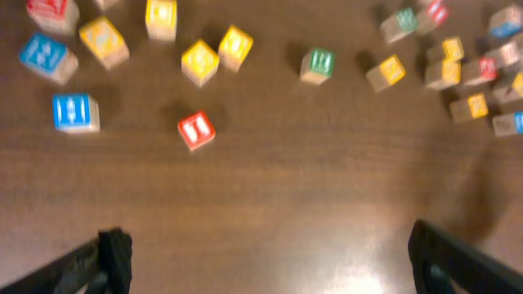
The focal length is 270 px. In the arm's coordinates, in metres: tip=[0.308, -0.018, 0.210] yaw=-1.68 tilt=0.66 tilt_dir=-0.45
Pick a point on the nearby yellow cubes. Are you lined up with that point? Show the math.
Nearby yellow cubes: pixel (200, 63)
Spot straight below the gripper: (212, 205)
Error right in the image ≈ -0.022 m
Error up in the image ≈ 0.157 m
Image right, in the arm's axes = (cos(yaw), sin(yaw)) = (cos(-1.68), sin(-1.68)) = (-0.109, -0.994)
Image up, in the arm's axes = (-sin(yaw), cos(yaw)) = (0.994, -0.109)
Move = error right * image right + error up * image up = -0.022 * (-0.109, -0.994) + 0.157 * (0.994, -0.109) = (0.158, 0.005) m
Goal = tip + move = (0.308, -0.018) + (0.158, 0.005) = (0.466, -0.013) m
Distance to move = sqrt(0.158^2 + 0.005^2) = 0.158 m
Lined up (within 0.02 m)? 0.158 >= 0.02, so no
